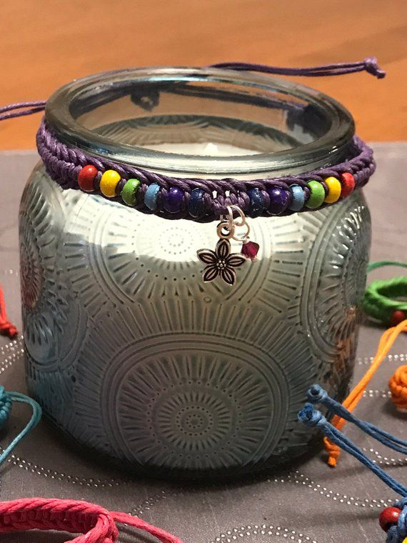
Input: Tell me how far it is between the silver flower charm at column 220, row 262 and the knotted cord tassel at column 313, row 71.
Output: It comes to 8.9 cm.
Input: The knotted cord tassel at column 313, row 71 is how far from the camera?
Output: Approximately 30.4 cm.
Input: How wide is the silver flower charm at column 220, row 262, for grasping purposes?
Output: Just about 1.1 cm.
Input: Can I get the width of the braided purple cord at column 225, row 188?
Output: Somewhere near 0.9 cm.
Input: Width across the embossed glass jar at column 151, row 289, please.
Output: Probably around 8.7 cm.
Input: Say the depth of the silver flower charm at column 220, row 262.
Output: Maybe 24.2 cm.
